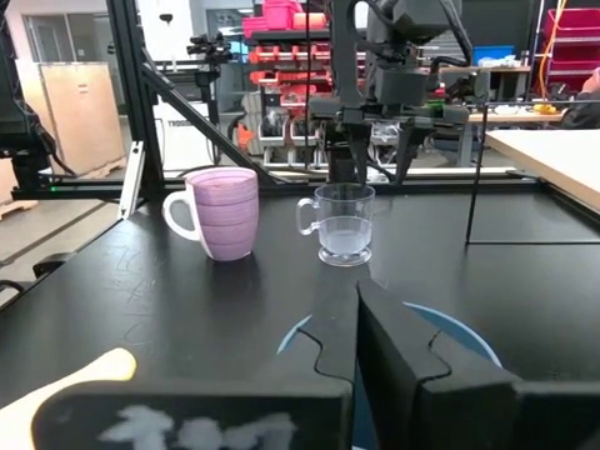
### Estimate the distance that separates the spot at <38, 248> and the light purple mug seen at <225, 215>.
271.2 cm

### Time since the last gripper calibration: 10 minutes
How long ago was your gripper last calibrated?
My gripper was last calibrated 10 minutes ago.

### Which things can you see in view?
I can see a purple mug, a clear cup, a black table, a robot arm, black gripper fingers, and shelves with red and pink items in the background.

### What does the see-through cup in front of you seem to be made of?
Clear glass or plastic

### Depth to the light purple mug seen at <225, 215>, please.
The light purple mug seen at <225, 215> sits about 48.7 cm away.

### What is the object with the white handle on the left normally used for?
Drinking hot drinks

